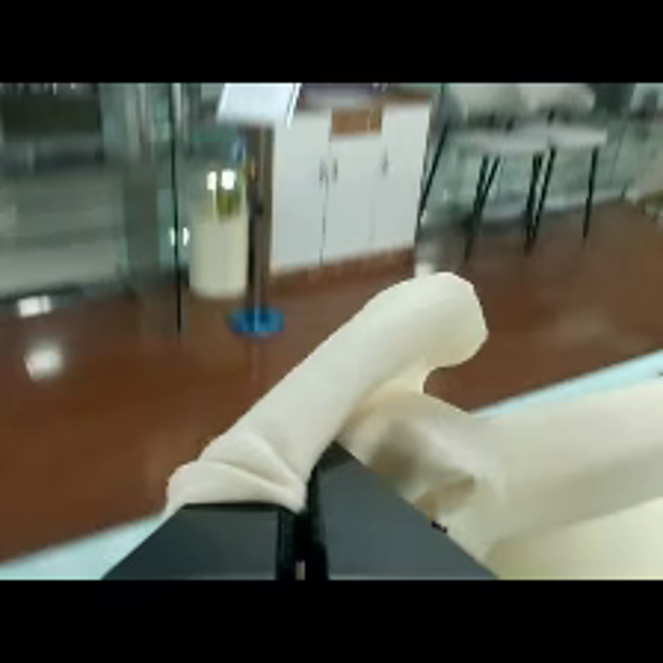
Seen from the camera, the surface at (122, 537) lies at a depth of 2.9 feet.
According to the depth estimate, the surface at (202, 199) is 9.4 feet from the camera.
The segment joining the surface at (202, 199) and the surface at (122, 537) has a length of 7.0 feet.
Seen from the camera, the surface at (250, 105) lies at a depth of 7.1 feet.
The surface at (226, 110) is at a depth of 7.2 feet.
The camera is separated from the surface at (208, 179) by 9.3 feet.
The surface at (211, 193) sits 9.4 feet from the camera.
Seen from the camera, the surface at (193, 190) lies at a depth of 9.4 feet.
